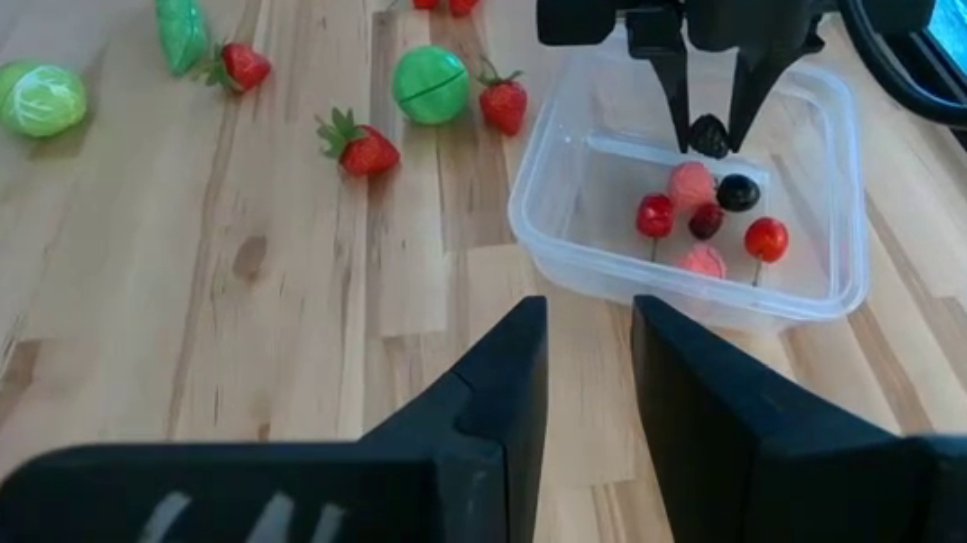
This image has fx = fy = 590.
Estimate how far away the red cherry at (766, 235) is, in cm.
34.1
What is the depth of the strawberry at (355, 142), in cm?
35.9
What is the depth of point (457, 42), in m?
0.44
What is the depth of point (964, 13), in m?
1.94
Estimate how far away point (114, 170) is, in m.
0.36
